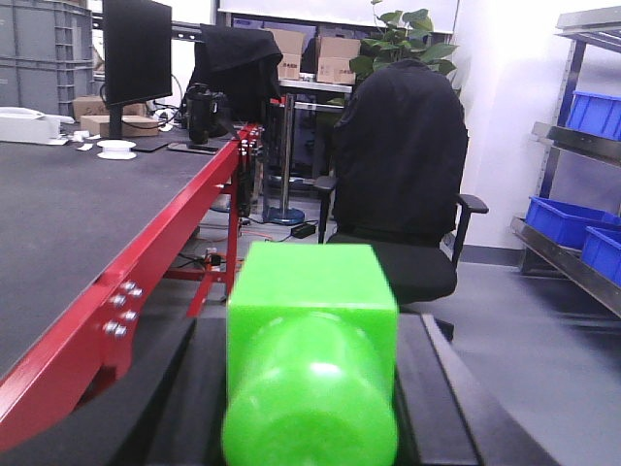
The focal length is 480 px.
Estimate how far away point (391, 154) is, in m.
2.070
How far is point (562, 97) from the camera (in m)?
2.540
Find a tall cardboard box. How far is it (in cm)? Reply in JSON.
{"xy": [337, 50], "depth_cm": 302.8}
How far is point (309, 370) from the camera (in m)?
0.074
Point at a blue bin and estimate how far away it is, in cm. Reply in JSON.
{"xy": [596, 112], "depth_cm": 210.0}
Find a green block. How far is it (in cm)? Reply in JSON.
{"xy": [313, 311], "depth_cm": 8.5}
